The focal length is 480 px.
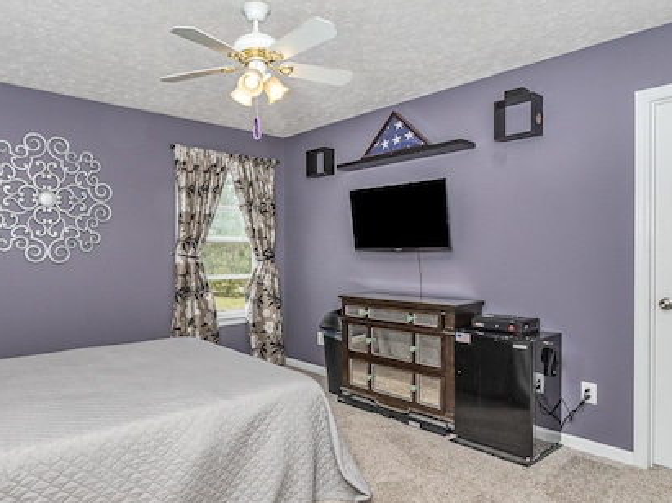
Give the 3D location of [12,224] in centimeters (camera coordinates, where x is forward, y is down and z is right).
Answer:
(341, -20, -245)

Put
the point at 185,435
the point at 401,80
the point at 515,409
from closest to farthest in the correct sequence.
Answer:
the point at 185,435
the point at 515,409
the point at 401,80

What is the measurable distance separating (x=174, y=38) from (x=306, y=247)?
2684 mm

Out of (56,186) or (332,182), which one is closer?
(56,186)

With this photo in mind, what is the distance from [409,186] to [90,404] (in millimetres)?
2793

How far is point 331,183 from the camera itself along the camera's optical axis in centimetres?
473

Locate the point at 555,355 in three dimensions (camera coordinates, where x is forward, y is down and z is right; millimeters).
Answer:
(3155, 653, 1369)

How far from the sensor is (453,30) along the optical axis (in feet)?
9.03

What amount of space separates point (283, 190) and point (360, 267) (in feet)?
4.45

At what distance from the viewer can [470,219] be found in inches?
146

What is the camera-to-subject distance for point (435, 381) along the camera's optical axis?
3.42m

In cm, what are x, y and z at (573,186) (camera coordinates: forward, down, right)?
(319, -42, 151)

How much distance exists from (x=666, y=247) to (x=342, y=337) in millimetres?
2286

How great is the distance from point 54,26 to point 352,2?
1.64 m

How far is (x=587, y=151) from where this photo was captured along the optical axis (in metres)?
3.12

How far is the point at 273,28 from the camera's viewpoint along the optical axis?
258 cm

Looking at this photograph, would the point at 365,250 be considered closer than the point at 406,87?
No

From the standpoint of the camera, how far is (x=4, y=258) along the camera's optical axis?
11.2 ft

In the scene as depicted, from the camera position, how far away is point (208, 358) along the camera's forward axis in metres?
2.78

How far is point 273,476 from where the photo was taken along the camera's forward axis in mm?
2158

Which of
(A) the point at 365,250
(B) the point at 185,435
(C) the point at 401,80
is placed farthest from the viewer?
(A) the point at 365,250

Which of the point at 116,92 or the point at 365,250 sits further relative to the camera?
the point at 365,250

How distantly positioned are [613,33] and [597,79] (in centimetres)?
27
